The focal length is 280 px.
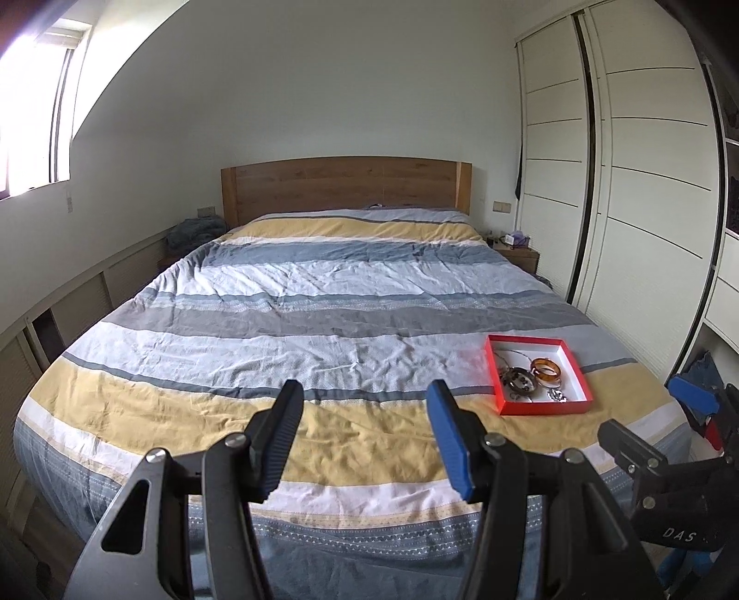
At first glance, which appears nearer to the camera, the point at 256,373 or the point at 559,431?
the point at 559,431

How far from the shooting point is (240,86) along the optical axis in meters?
1.479

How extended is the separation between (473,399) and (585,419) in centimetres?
24.3

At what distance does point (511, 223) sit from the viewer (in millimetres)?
2103

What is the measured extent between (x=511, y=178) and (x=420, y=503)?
7.840 feet

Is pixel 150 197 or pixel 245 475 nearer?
pixel 245 475

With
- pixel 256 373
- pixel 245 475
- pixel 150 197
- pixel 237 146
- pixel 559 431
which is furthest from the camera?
pixel 237 146

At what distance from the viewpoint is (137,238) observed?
1375mm

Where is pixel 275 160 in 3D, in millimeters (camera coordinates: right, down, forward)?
(-643, -1077, 1760)

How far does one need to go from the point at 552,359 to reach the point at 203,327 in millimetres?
892

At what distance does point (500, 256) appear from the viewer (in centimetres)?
131.0

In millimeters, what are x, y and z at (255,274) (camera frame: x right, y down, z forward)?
(-428, -140, 1037)

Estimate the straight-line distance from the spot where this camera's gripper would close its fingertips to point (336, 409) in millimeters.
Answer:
363

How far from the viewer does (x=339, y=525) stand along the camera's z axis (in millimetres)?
271

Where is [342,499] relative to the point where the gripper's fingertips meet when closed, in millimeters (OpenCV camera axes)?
(-30, 211, 179)

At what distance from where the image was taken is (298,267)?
1.121m

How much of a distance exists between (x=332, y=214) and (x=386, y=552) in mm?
1692

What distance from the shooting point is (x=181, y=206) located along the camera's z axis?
1.845 meters

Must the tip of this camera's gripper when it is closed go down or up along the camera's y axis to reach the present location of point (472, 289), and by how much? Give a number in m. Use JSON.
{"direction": "up", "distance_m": 0.109}

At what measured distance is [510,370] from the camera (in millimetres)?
531

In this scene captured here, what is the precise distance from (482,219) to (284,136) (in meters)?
1.659

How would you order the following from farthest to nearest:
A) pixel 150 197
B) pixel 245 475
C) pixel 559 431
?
pixel 150 197 → pixel 559 431 → pixel 245 475

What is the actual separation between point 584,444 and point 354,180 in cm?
195.8

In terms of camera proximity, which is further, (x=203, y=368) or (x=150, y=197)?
(x=150, y=197)

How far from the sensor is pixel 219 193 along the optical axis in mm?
1851

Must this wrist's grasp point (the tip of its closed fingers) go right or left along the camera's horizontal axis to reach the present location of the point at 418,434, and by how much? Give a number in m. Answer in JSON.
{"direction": "right", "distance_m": 0.085}

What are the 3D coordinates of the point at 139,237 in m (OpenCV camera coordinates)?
(-1.503, -0.489, 1.397)
